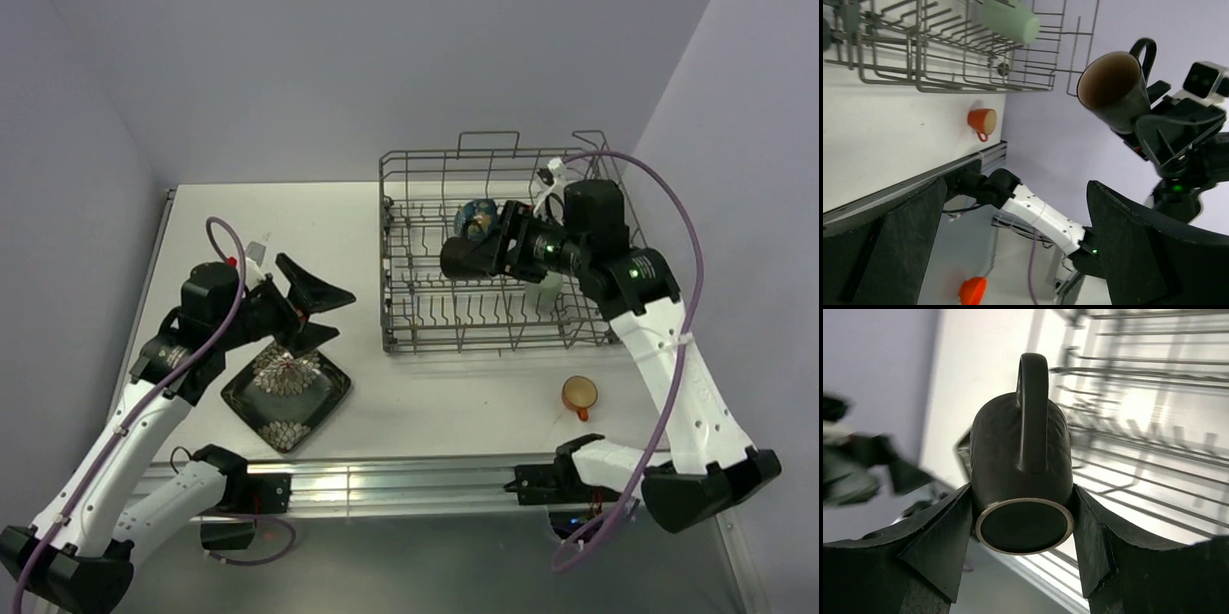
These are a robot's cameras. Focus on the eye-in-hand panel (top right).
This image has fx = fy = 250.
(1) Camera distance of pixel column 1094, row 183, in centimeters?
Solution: Roughly 13.6cm.
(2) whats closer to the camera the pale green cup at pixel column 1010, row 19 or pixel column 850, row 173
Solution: Pixel column 850, row 173.
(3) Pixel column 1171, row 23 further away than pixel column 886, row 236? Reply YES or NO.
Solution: YES.
